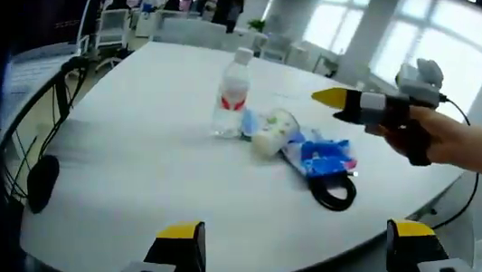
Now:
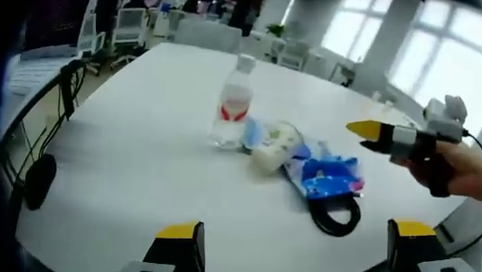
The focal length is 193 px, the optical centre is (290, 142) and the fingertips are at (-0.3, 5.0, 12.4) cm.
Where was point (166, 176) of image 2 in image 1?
[170, 166]
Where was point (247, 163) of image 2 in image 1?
[247, 149]
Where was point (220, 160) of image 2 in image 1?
[220, 149]
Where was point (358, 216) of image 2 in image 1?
[354, 193]
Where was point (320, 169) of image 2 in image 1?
[315, 150]
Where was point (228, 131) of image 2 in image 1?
[228, 120]
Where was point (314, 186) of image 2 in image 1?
[312, 165]
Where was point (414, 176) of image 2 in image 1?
[391, 145]
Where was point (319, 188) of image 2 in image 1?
[316, 168]
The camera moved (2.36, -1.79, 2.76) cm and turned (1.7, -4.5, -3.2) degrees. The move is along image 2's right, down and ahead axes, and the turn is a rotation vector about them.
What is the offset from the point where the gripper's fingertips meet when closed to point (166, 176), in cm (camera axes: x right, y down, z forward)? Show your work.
Match in image 1: (170, 166)
Lens distortion: too large to triangulate
Estimated depth ≈ 25.2 cm
Right of the camera ≈ -19.4 cm
Down from the camera ≈ 5.3 cm
Offset = (right, down, depth) − fingertips = (-19.4, 5.3, 25.2) − (-0.3, 5.0, 12.4) = (-19.1, 0.3, 12.8) cm
Would closing now pinch that exact spot? no
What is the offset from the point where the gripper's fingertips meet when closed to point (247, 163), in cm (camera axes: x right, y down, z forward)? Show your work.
Match in image 1: (247, 149)
Lens distortion: small
With the camera's turn undone = (247, 149) rotated by (-1.7, 4.5, 3.2) degrees = (262, 153)
Disparity in x = 262 − 247 = 15 px
Pixels from centre = 262 − 290 = -28 px
Depth = (focal length × move right − pixels from centre × move ahead) ÷ disparity = (193 × 2.36 − (-28) × 2.76) ÷ 15 = (455.48 − (-77.28)) ÷ 15 = 532.76 ÷ 15 = 35.5 cm
Right of the camera ≈ -8.2 cm
Down from the camera ≈ 4.0 cm
Offset = (right, down, depth) − fingertips = (-8.2, 4.0, 35.5) − (-0.3, 5.0, 12.4) = (-7.9, -1.0, 23.1) cm
Would closing now pinch that exact spot? no
